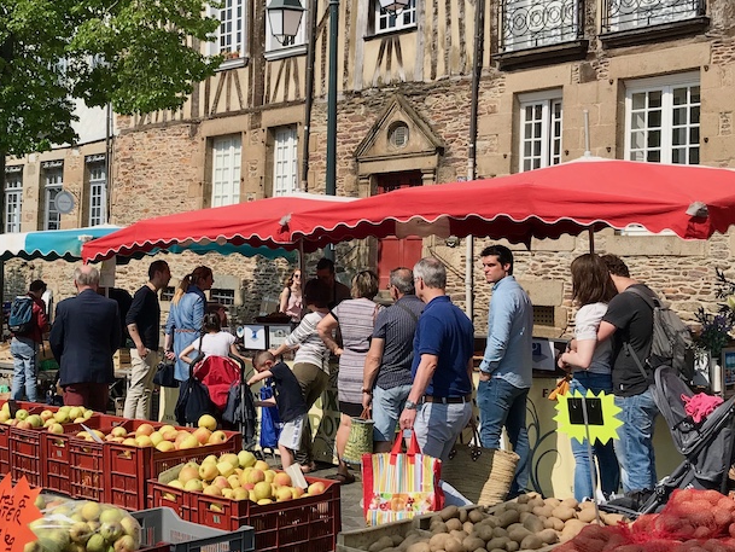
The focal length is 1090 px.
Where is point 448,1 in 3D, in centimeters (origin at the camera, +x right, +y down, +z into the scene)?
(132, -449, 1793)

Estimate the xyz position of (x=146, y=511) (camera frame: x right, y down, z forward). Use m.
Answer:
(-0.84, 0.90, 4.12)

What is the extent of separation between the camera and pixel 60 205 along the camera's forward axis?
1983 centimetres

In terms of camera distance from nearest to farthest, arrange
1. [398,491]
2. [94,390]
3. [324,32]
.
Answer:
1. [398,491]
2. [94,390]
3. [324,32]

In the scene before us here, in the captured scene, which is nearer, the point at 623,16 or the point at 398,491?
the point at 398,491

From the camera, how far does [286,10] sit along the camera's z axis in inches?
519

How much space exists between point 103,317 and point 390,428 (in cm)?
244

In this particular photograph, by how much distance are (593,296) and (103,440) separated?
3236mm

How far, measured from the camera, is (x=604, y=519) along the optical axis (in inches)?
183

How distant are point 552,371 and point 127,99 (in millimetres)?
11931

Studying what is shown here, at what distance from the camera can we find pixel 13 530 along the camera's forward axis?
3.29 metres

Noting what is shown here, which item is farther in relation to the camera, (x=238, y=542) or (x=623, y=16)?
(x=623, y=16)

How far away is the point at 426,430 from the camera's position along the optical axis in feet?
21.1

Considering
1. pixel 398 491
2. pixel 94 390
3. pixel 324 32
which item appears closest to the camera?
pixel 398 491

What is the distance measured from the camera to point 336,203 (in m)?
8.79

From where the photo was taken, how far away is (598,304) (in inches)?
276

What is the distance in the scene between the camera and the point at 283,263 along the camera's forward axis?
2141 centimetres

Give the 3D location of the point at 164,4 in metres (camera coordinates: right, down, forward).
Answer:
(-3.39, -4.54, 18.09)

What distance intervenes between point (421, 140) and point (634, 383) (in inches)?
475

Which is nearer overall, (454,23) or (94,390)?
(94,390)

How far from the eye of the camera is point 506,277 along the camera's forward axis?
24.0 feet

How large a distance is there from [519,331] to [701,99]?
923cm

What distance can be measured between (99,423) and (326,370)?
9.28ft
